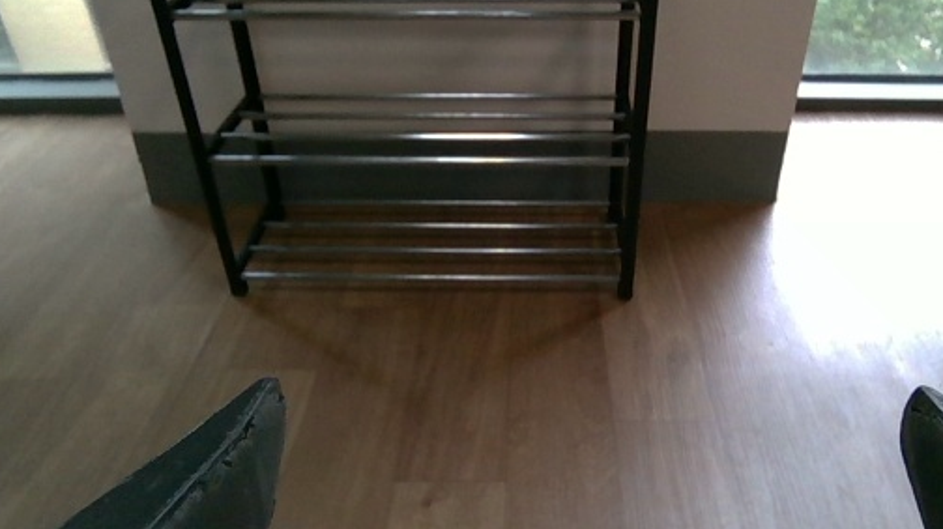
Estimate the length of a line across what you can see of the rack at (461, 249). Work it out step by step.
Real span ≈ 51.9 cm
Edges: (161, 40), (653, 40)
Span in pixels = 653 - 161 = 492 px
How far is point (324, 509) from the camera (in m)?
0.663
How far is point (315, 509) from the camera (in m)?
0.663
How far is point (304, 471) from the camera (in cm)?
69.7
